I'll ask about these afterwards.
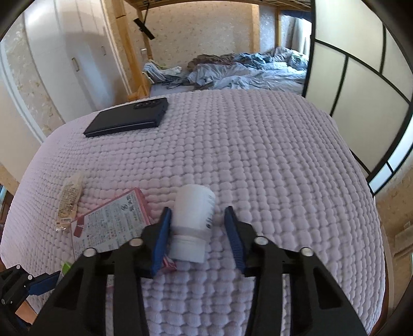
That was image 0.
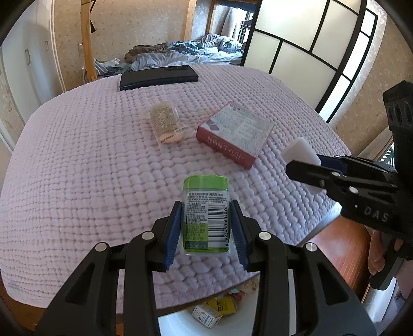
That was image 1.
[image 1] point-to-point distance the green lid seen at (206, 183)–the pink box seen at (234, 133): 3.8 inches
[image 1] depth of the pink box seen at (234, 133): 7.3 inches
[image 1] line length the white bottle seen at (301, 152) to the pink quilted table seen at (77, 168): 9.7 inches
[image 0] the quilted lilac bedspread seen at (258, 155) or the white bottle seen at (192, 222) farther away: the quilted lilac bedspread
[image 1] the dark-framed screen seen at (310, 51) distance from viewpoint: 27.2 inches
